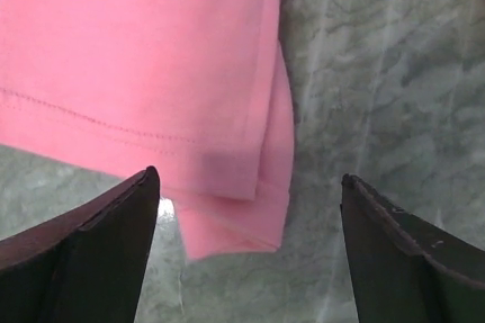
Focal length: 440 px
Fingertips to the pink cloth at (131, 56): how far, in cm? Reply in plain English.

The fingertips are 7 centimeters from the pink cloth.

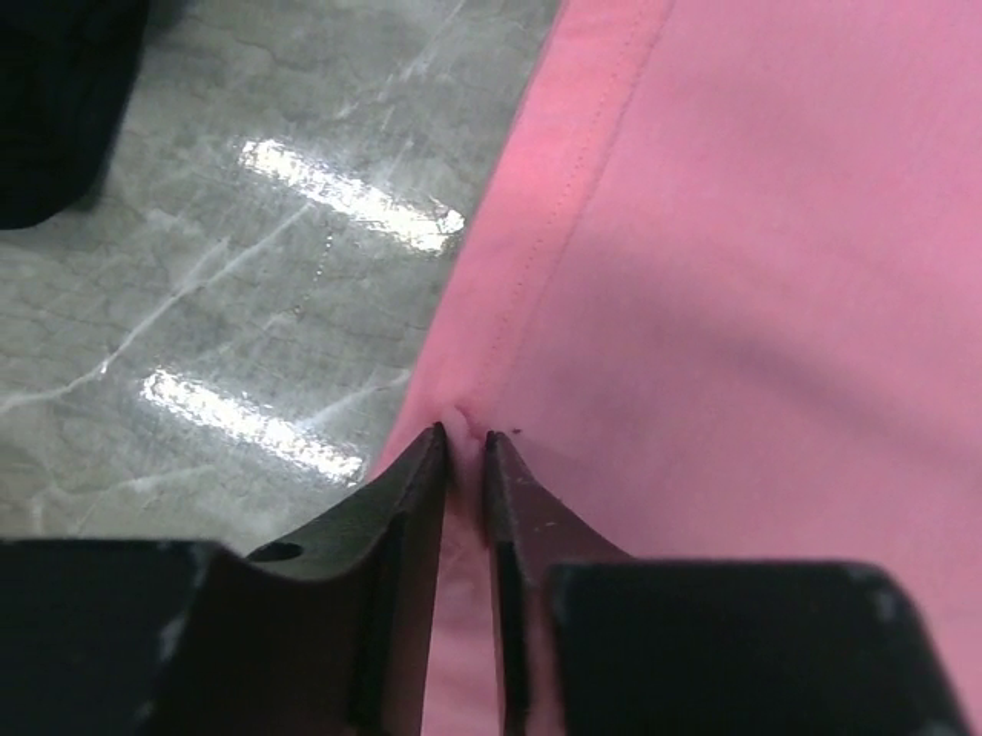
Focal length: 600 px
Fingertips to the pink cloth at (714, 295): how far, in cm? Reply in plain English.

The fingertips are 7 centimeters from the pink cloth at (714, 295).

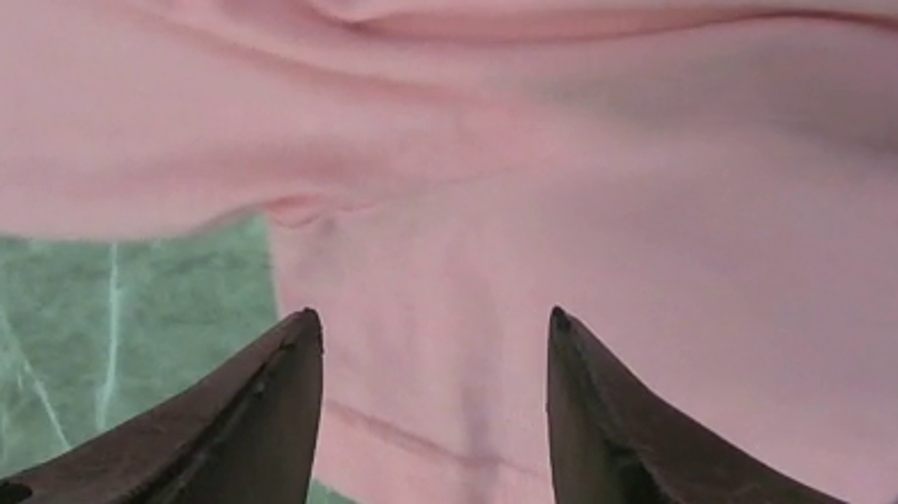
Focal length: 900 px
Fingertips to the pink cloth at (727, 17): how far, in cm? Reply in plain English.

The fingertips are 9 centimeters from the pink cloth.

